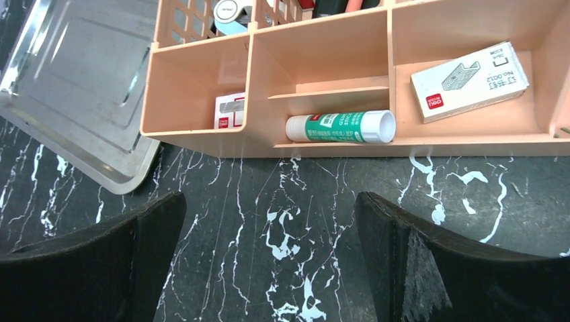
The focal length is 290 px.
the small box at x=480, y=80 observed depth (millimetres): 168
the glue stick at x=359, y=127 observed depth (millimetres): 173
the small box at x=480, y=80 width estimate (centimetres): 3.2
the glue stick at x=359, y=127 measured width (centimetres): 1.8
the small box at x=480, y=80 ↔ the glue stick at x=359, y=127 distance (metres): 0.075
